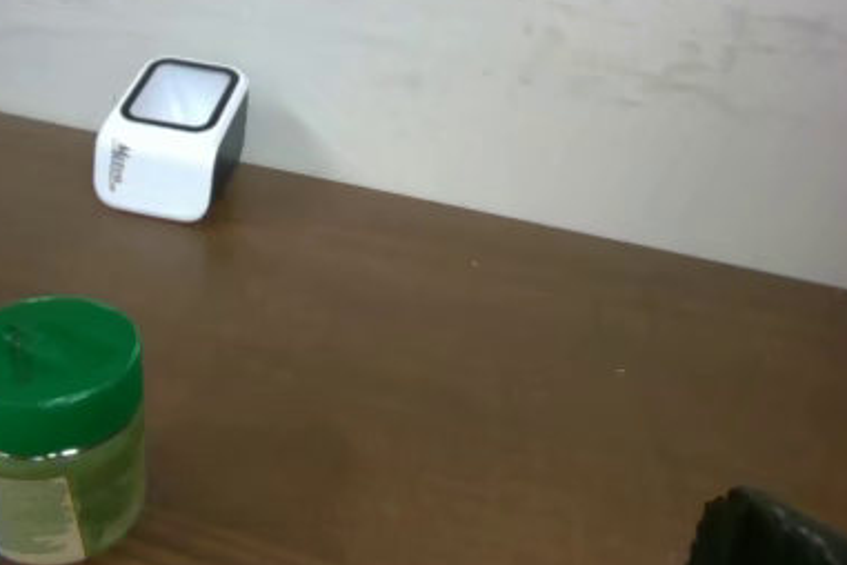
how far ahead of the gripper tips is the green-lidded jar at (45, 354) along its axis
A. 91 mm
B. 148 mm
B
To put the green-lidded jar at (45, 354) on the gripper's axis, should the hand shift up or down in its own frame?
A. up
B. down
B
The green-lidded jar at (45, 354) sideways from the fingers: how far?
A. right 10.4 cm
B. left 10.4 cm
B
